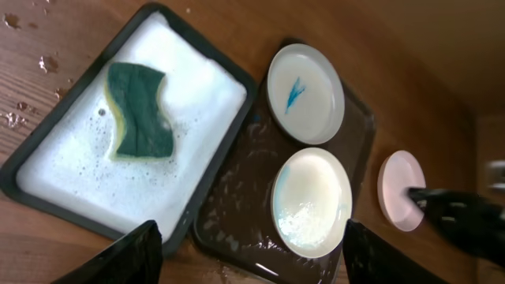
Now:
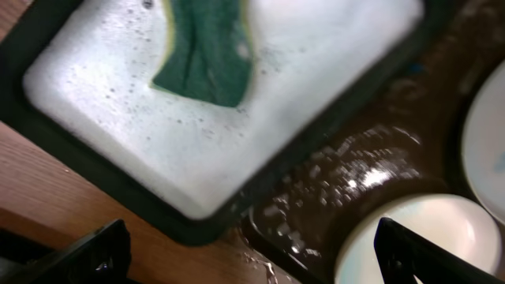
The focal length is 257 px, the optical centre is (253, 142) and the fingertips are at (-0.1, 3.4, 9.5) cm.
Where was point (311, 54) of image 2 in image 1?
[201, 121]
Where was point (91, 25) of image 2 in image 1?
[66, 131]
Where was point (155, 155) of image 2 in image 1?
[120, 205]
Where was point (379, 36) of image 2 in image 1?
[232, 105]
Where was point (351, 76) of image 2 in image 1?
[226, 128]
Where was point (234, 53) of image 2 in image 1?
[161, 127]
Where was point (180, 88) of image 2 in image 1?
[134, 153]
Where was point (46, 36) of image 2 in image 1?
[36, 144]
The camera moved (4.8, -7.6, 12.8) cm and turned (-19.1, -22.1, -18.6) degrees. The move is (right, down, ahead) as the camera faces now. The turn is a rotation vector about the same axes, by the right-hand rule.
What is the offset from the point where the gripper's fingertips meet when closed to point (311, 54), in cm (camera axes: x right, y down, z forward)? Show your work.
In image 1: (201, 121)
Lens distortion: small
Corrected for the turn = (201, 121) rotated by (19.1, 22.1, 18.6) degrees = (326, 28)
Shift in y = 28 - 54 = -26 px
Pixels from centre = 28 - 142 = -114 px
Depth = (focal length · move down - pixels from centre · move ahead) / shift = (257 · (-7.6) - (-114) · 12.8) / (-26) = (-1953.2 - (-1459.2)) / (-26) = -494 / (-26) = 19.0 cm
Right of the camera = (x - centre x) · depth / focal length = (311 - 253) · 19.0 / 257 = 4.3 cm
Down from the camera = (y - centre y) · depth / focal length = (54 - 142) · 19.0 / 257 = -6.5 cm
From the fingertips = (right, down, depth) - fingertips = (4.3, -6.5, 19.0) - (-0.1, 3.4, 9.5) = (4.4, -9.9, 9.5) cm
Would the fingertips close on that exact spot? no
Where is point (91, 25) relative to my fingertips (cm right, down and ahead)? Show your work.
In image 1: (66, 131)
Lens distortion: small
Corrected for the turn = (66, 131) rotated by (19.1, 22.1, 18.6) degrees = (203, 10)
Shift in x = 203 - 91 = 112 px
Pixels from centre = 203 - 253 = -50 px
Depth = (focal length · move right - pixels from centre · move ahead) / shift = (257 · 4.8 - (-50) · 12.8) / 112 = (1233.6 - (-640)) / 112 = 1873.6 / 112 = 16.7 cm
Right of the camera ≈ -10.7 cm
Down from the camera ≈ -7.7 cm
From the fingertips = (right, down, depth) - fingertips = (-10.7, -7.7, 16.7) - (-0.1, 3.4, 9.5) = (-10.6, -11.1, 7.2) cm
Would the fingertips close on that exact spot? no
